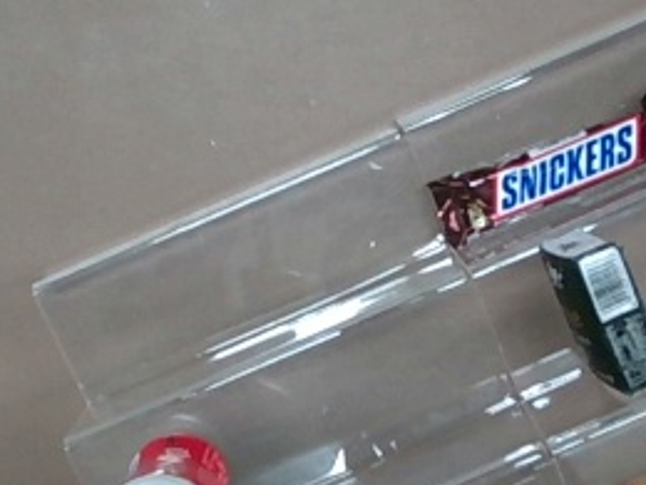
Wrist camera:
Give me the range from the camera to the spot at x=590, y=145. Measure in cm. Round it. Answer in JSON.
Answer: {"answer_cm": 50}
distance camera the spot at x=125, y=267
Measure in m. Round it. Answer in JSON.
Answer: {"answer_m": 0.58}
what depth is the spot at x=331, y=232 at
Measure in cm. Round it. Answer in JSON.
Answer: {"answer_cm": 58}
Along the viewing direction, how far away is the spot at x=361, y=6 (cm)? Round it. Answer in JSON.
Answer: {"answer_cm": 57}
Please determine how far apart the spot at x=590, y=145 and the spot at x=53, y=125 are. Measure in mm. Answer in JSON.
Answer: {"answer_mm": 298}
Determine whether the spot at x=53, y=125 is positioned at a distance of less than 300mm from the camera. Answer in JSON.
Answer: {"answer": false}
